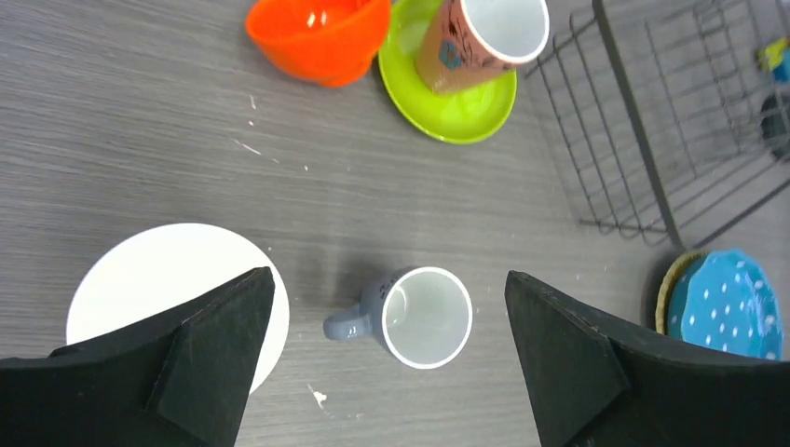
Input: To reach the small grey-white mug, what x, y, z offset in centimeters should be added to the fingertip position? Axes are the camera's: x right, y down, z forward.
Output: [1.9, 5.4, 19.3]
